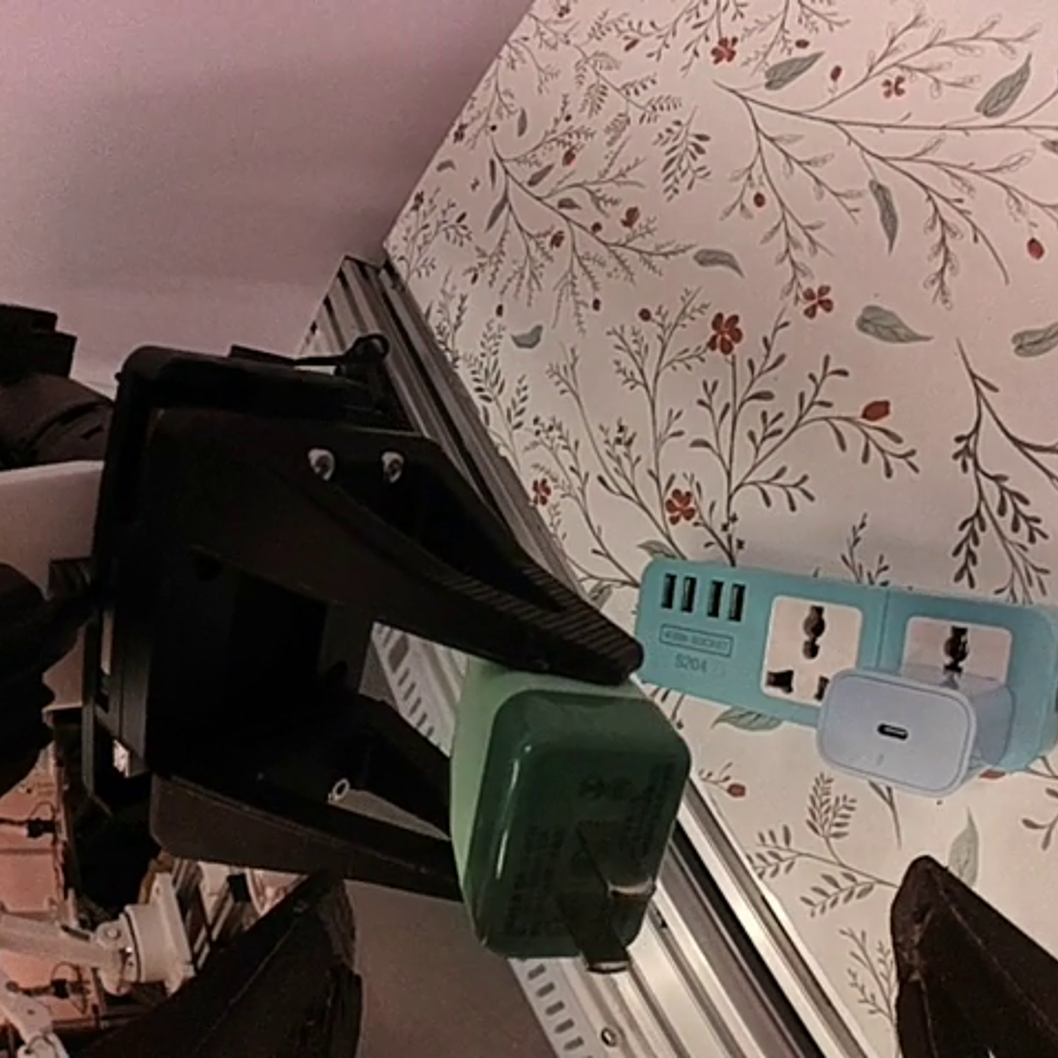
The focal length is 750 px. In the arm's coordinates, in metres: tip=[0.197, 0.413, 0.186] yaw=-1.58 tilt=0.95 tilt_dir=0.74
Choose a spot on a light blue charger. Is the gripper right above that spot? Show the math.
Light blue charger: pixel (911, 726)
Spot straight below the gripper: (657, 899)
Offset right in the image ≈ 0.000 m
Offset up in the image ≈ 0.017 m
Image right, in the arm's axes = (cos(yaw), sin(yaw)) = (cos(-1.58), sin(-1.58)) = (-0.009, -1.000)
Image up, in the arm's axes = (-sin(yaw), cos(yaw)) = (1.000, -0.009)
Move = offset right × image right + offset up × image up = 0.000 × (-0.009, -1.000) + 0.017 × (1.000, -0.009) = (0.017, 0.000) m
Target = tip + move = (0.197, 0.413) + (0.017, 0.000) = (0.214, 0.413) m
Length of the move = √(0.017² + 0.000²) = 0.017 m
Lined up (within 0.02 m)? 0.017 < 0.02, so yes
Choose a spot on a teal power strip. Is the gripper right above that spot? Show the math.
Teal power strip: pixel (706, 611)
Spot straight below the gripper: (657, 899)
Offset right in the image ≈ -0.093 m, after correcting for the viewing angle (in raw pixels, the point is right of the landing spot)
Offset up in the image ≈ 0.056 m
Image right, in the arm's axes = (cos(yaw), sin(yaw)) = (cos(-1.58), sin(-1.58)) = (-0.009, -1.000)
Image up, in the arm's axes = (-sin(yaw), cos(yaw)) = (1.000, -0.009)
Move = offset right × image right + offset up × image up = -0.093 × (-0.009, -1.000) + 0.056 × (1.000, -0.009) = (0.057, 0.092) m
Target = tip + move = (0.197, 0.413) + (0.057, 0.092) = (0.254, 0.505) m
Length of the move = √(0.057² + 0.092²) = 0.108 m
Lined up (within 0.02 m)? 0.108 ≥ 0.02, so no
